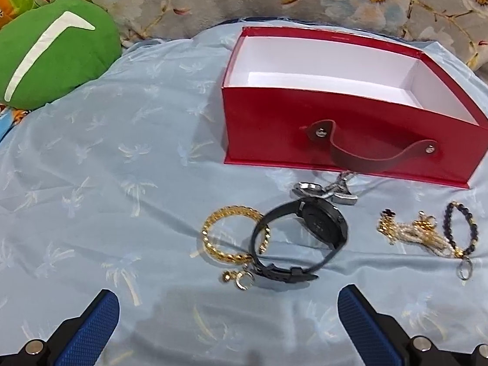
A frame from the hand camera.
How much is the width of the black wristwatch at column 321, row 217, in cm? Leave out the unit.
7.5
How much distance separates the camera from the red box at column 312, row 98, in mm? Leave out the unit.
215
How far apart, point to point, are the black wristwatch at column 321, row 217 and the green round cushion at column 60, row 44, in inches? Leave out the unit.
25.4
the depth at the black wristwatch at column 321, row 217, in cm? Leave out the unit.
20.2
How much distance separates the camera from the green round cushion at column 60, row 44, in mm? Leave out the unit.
442
